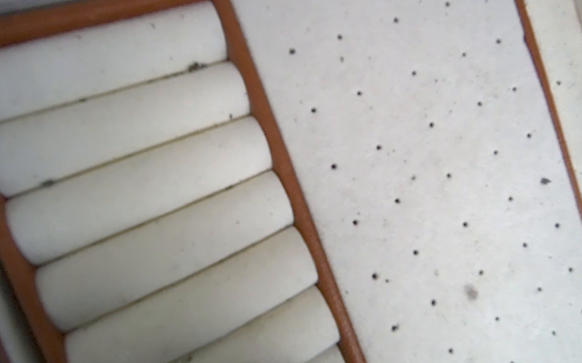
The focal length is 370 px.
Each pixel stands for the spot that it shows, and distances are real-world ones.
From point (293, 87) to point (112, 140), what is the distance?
4.3 centimetres

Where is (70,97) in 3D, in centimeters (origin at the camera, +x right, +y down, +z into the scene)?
(-4.6, -1.6, 8.3)

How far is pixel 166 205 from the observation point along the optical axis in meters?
0.085

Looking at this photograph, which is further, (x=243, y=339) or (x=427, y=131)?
(x=427, y=131)

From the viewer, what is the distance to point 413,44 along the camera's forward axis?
0.107 metres

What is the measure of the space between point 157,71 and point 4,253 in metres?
0.047

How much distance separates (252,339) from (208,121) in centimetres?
4.9

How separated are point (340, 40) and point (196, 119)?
0.042m

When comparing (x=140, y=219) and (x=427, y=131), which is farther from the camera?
(x=427, y=131)

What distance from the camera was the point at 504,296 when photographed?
105mm

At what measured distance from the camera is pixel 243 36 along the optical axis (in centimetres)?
9.4

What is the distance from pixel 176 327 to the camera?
0.262 ft

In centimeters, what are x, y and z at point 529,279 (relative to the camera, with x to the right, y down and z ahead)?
(7.4, 2.8, 10.9)

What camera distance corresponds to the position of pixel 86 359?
7.4cm

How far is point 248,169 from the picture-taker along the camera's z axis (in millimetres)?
91

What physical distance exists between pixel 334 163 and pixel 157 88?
0.045 meters

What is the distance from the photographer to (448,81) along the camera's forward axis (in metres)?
0.109

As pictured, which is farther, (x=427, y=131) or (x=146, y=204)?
(x=427, y=131)

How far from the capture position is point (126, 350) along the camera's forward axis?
7.6cm

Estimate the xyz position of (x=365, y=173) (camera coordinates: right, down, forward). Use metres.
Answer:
(0.020, -0.002, 0.098)

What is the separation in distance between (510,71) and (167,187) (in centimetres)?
10.5
